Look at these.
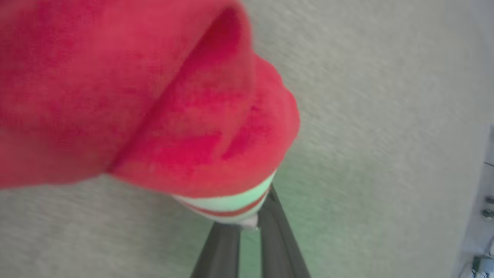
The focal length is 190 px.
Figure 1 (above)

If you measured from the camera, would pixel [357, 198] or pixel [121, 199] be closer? pixel [121, 199]
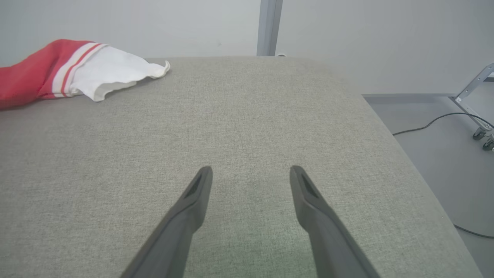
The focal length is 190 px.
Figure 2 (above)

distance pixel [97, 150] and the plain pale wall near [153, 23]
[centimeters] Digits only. 39.2
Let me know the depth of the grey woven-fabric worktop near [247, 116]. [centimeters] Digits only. 25.1
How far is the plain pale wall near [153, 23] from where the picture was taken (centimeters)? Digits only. 45.1
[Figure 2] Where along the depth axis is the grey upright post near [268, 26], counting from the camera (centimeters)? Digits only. 52.8
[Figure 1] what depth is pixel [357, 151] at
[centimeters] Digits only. 14.9
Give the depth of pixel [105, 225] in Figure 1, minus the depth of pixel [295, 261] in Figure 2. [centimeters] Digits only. -5.3
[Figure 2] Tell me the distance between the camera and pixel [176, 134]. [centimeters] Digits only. 22.0
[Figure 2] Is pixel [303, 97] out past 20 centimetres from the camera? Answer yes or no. Yes.
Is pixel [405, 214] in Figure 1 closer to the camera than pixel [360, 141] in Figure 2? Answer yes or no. Yes.
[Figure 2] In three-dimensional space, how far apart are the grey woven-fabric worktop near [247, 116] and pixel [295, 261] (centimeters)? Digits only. 16.6
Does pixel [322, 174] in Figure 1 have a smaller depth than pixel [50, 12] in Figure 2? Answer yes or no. Yes.
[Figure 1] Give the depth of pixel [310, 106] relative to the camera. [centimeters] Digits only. 13.4
